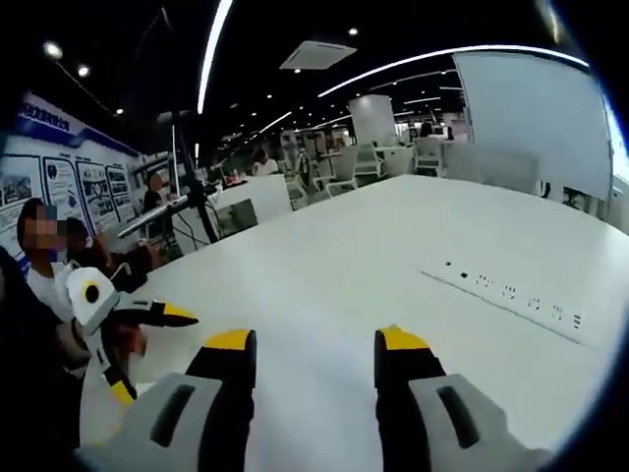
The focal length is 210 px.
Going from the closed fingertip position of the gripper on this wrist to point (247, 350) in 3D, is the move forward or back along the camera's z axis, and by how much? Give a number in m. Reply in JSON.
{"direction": "back", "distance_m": 0.045}

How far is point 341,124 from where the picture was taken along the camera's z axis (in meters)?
4.82

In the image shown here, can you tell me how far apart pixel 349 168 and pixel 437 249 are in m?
1.97

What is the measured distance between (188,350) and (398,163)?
140.56 inches

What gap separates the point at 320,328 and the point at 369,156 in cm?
336.7

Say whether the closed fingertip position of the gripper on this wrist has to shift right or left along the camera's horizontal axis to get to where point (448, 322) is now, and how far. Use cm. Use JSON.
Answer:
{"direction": "right", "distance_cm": 12.9}

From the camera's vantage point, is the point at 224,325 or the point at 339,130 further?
the point at 339,130

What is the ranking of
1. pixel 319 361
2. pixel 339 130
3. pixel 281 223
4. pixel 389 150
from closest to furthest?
1. pixel 319 361
2. pixel 281 223
3. pixel 389 150
4. pixel 339 130

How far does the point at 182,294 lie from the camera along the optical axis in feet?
1.09

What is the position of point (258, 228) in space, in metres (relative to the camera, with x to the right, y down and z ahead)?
(-0.164, -0.031, 0.590)

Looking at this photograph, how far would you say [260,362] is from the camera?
0.594ft

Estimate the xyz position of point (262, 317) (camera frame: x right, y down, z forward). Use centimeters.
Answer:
(-6.7, 10.0, 24.7)

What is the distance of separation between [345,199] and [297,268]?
399 mm

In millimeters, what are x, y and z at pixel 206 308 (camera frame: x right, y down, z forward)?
(-171, 109, 283)

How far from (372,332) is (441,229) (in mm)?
269

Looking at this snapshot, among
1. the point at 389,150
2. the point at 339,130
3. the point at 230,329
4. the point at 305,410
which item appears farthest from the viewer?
the point at 339,130

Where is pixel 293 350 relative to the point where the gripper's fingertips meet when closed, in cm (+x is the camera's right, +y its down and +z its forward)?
(-3.4, 5.9, 6.3)

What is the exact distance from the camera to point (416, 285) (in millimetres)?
238

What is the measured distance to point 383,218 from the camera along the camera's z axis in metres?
0.46

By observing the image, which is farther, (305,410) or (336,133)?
(336,133)

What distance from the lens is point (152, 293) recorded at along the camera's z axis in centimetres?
35.5

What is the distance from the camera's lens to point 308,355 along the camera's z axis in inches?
7.17

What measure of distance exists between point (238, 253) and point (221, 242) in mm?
141

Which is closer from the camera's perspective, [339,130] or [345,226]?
[345,226]

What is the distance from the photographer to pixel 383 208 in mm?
517

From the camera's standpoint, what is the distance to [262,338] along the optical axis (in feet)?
0.70

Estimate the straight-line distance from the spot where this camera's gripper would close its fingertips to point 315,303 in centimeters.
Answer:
12.9
